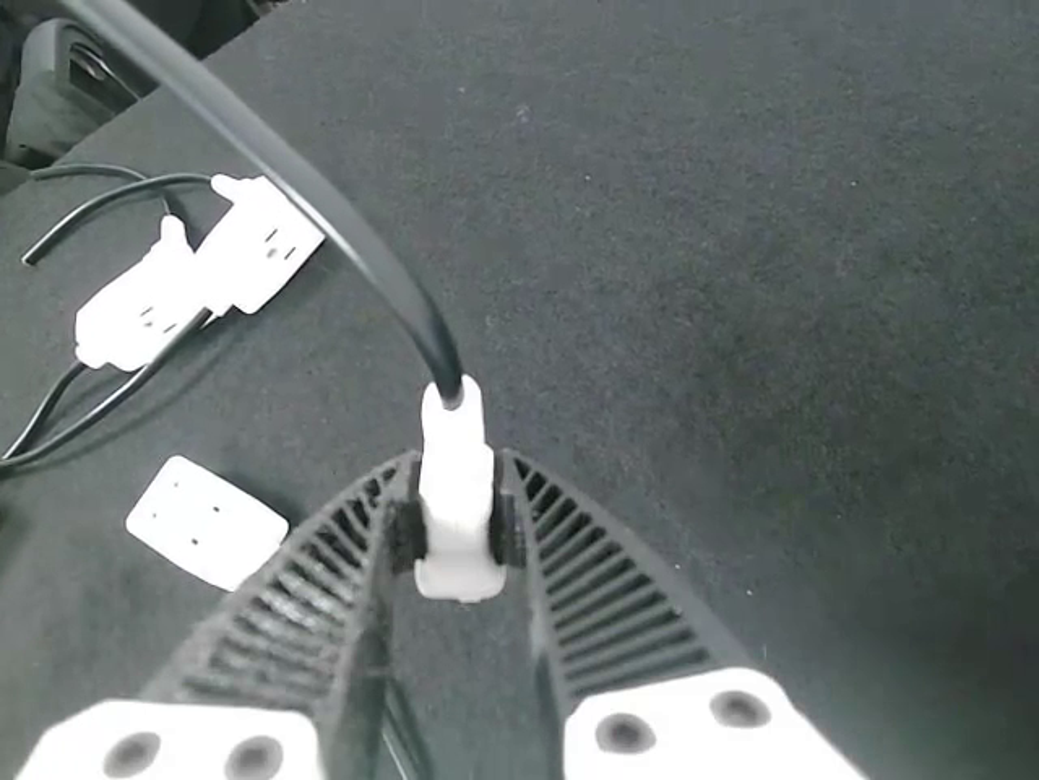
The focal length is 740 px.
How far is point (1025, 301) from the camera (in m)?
0.20
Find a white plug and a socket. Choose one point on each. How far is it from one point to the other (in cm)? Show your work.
White plug: at (456, 512), depth ≈ 12.5 cm
Socket: at (208, 520), depth ≈ 24.3 cm
Offset across the image ≈ 9.3 cm
Depth offset = 24.3 − 12.5 = 11.8 cm
Straight-line distance = √(offset across the image² + depth offset²) = √(9.3² + 11.8²) = 15.0 cm
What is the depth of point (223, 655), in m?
0.09
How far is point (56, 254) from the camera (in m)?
0.35
